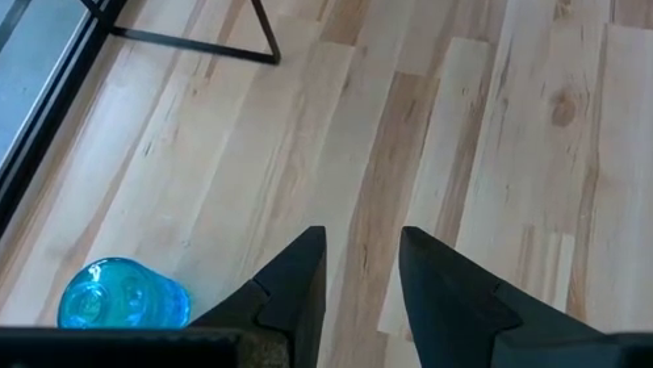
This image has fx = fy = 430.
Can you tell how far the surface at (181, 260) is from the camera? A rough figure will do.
15in
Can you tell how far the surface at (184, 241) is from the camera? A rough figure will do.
15in
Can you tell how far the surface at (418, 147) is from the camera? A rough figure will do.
15in
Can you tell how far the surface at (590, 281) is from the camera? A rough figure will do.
13in
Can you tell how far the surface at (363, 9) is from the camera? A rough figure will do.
17in
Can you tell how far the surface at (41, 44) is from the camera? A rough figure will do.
62in
